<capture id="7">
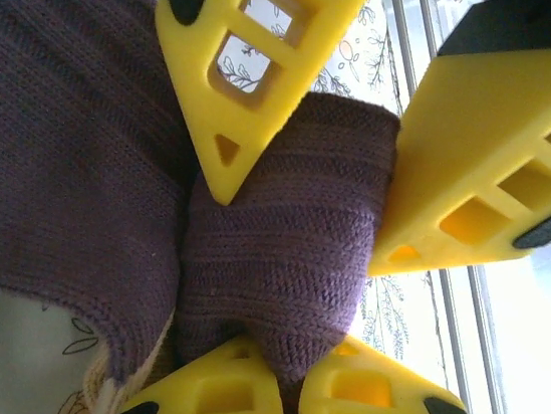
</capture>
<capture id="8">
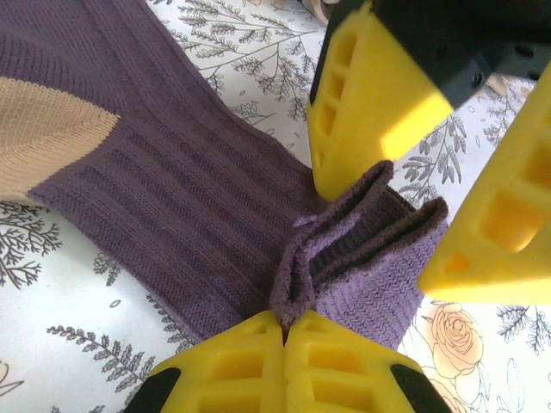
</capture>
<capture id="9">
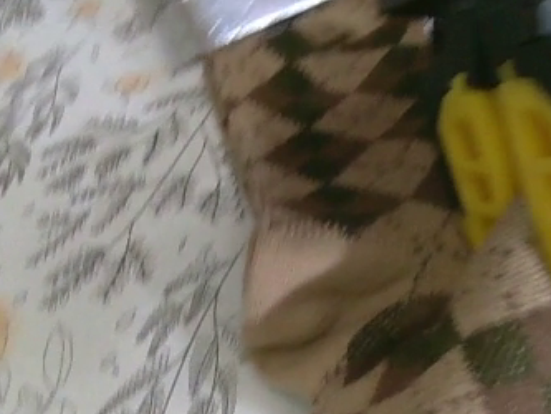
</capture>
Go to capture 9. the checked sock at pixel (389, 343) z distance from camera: 143 mm.
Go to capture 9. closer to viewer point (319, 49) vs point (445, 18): Point (445, 18).
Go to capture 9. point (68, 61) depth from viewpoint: 282 mm.
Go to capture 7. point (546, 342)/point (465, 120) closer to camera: Point (465, 120).
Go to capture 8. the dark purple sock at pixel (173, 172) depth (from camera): 124 mm.
